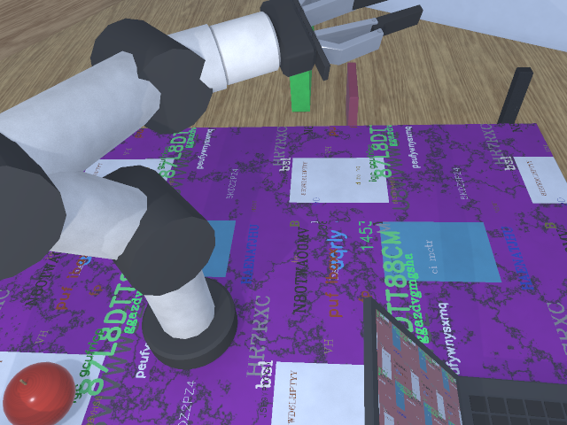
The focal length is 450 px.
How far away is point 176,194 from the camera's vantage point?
1.387 ft

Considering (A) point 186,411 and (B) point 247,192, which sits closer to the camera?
(A) point 186,411

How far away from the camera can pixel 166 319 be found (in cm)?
49.4

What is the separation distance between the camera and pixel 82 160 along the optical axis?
1.146 ft

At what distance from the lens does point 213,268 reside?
63.4 cm

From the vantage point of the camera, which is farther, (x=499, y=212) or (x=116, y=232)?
(x=499, y=212)

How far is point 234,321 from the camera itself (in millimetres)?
547

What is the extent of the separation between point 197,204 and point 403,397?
455mm

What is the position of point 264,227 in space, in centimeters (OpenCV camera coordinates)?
(-2.9, 2.2, 68.0)

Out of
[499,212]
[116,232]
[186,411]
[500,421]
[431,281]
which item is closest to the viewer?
[116,232]

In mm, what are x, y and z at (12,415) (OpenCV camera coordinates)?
(-280, 210, 461)

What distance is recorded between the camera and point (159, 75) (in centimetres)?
41.4

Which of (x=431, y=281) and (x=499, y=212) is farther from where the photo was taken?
(x=499, y=212)

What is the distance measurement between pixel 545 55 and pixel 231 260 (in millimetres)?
2228

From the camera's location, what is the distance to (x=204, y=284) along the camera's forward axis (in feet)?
1.642

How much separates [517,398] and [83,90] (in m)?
0.521

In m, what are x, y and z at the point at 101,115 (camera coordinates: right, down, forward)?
(-0.147, -0.078, 0.360)

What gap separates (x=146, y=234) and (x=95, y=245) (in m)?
0.040

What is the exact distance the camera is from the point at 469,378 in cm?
49.5

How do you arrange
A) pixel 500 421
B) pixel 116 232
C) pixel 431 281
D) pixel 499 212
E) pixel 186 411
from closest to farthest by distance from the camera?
pixel 116 232, pixel 500 421, pixel 186 411, pixel 431 281, pixel 499 212

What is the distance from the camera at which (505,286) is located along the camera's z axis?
58.4cm

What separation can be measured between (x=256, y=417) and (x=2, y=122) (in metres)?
0.381

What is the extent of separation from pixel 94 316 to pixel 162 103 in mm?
323
